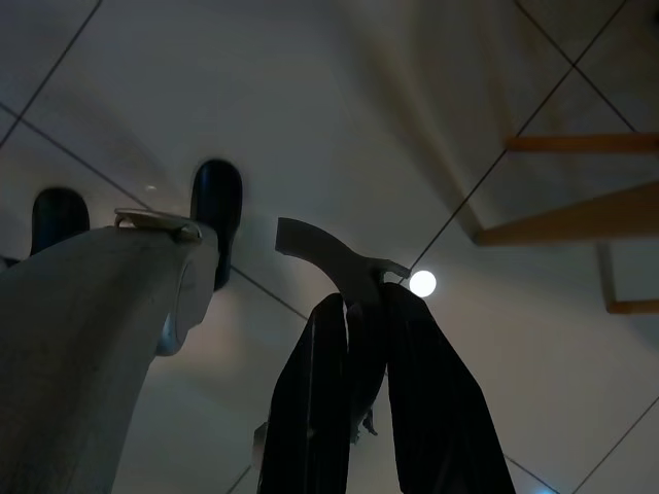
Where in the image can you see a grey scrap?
(323, 252)

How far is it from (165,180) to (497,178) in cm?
52.5

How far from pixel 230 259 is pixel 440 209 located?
34.0cm

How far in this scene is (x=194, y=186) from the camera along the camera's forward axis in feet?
2.03

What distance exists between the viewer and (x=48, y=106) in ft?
1.92

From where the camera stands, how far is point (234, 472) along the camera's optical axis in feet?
2.27

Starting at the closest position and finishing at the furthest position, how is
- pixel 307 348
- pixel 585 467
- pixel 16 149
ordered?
pixel 307 348 → pixel 16 149 → pixel 585 467

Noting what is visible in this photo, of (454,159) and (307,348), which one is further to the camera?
(454,159)

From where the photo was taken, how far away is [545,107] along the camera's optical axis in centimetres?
68.6

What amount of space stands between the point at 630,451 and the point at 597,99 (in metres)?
0.66

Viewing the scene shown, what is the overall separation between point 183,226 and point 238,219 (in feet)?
1.02

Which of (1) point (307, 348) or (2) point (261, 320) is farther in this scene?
(2) point (261, 320)

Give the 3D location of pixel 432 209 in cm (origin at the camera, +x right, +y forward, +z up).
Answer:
(16.6, 66.6, 5.2)

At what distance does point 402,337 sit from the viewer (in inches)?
3.29

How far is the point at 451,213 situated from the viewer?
670 millimetres

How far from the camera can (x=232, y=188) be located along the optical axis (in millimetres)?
609

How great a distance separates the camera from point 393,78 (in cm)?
64.2

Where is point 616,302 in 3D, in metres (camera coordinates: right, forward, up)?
(0.523, 0.756, -0.109)
